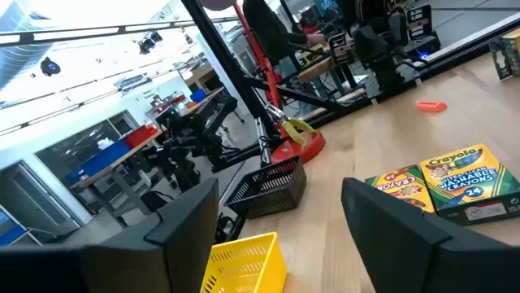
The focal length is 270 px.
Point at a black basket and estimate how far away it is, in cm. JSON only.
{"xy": [268, 202], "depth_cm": 46.5}
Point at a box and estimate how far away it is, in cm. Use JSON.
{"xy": [474, 187], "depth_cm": 26.9}
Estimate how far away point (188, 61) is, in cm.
520.8
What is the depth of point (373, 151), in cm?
49.3
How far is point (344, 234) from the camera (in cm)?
35.1
